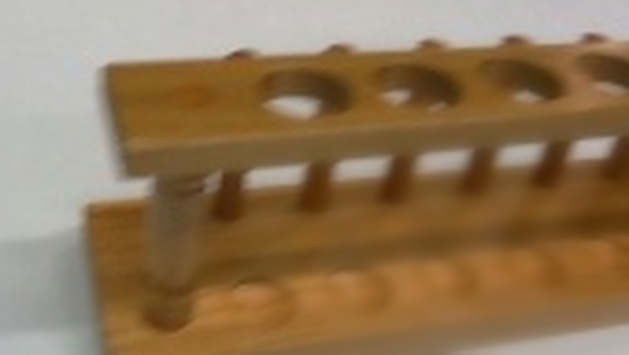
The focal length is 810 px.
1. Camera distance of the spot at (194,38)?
377 millimetres
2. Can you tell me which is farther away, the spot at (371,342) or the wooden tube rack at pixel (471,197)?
the wooden tube rack at pixel (471,197)
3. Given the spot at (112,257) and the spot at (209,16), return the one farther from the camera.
the spot at (209,16)
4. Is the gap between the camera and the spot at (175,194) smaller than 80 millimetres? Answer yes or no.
no
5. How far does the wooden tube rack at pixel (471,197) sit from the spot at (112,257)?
126 millimetres
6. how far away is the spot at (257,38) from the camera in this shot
387 millimetres
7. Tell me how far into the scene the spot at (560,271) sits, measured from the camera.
265 millimetres
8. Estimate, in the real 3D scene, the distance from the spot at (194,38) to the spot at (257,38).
31 millimetres
